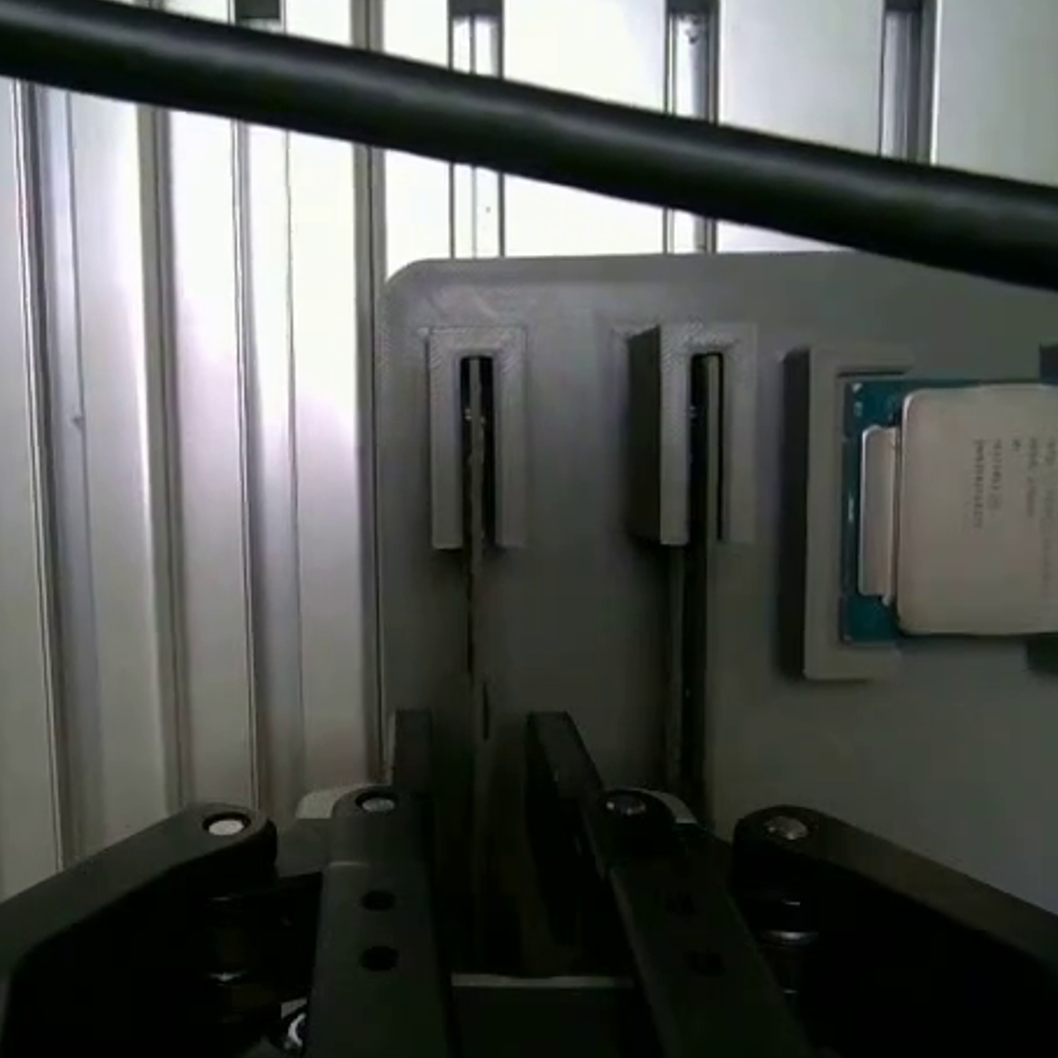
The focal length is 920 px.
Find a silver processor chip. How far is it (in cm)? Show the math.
Position in the image: (1010, 468)
Edges: (1011, 384), (1011, 633)
Size in the image = 633 - 384 = 249 px
Real size ~ 4.2 cm
Depth = focal length * real size / size in the image = 920 * 4.2 / 249 = 15.5 cm
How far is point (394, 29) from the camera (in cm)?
16.7
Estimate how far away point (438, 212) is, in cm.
16.9
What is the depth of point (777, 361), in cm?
16.3
